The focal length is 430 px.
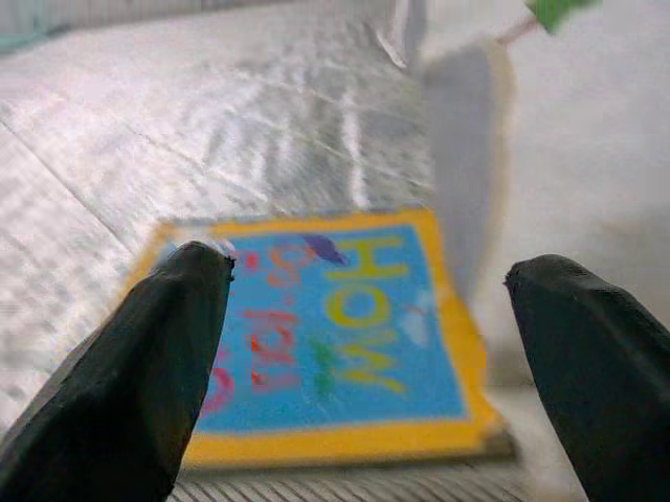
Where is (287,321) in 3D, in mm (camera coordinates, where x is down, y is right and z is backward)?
(37, -25, -217)

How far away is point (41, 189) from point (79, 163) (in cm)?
5.3

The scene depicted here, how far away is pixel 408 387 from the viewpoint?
7.18 inches

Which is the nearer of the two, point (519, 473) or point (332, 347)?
point (519, 473)

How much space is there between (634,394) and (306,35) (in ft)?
2.860

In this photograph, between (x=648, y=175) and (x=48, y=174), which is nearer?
(x=648, y=175)

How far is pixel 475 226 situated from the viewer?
0.175 m

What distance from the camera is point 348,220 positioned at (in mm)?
286

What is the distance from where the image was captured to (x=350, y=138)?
1.333ft

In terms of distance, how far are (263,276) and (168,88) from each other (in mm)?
494

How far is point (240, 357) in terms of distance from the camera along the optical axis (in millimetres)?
203

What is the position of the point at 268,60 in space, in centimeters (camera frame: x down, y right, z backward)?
(-30.4, -10.9, -68.8)

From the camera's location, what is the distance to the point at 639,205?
0.402 ft

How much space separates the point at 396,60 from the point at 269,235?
42.7cm

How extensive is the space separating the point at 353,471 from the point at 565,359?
0.108 meters

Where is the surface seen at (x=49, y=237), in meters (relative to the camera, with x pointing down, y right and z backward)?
(-0.008, -0.216, -0.321)

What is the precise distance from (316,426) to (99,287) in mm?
171

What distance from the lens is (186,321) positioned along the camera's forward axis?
73mm

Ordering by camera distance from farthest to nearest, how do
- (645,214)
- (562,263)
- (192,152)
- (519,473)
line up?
1. (192,152)
2. (519,473)
3. (645,214)
4. (562,263)

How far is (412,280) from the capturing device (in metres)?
0.231

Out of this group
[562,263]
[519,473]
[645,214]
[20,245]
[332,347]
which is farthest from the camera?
[20,245]

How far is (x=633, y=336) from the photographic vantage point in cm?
6.5

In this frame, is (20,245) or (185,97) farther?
(185,97)
